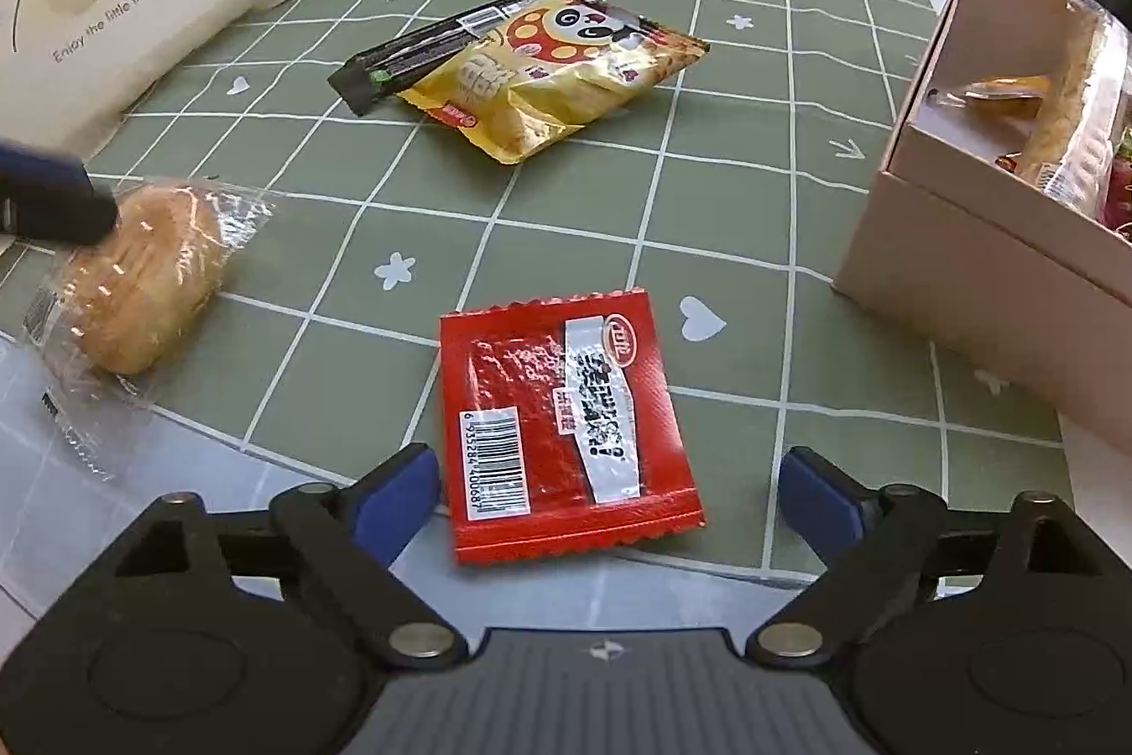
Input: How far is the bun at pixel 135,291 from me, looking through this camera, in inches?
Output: roughly 6.3 inches
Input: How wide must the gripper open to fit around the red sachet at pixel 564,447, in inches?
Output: roughly 2.4 inches
